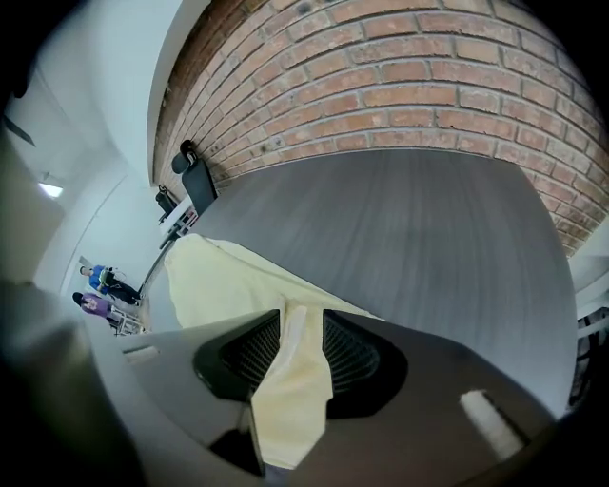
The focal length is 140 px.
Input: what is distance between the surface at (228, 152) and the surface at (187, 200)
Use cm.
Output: 111.9 cm.
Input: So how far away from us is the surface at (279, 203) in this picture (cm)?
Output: 38.3 cm.
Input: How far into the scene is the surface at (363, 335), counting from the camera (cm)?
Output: 6.2 cm.
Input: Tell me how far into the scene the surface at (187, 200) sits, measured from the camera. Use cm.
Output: 134.4 cm.
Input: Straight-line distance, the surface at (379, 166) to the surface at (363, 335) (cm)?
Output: 37.0 cm.
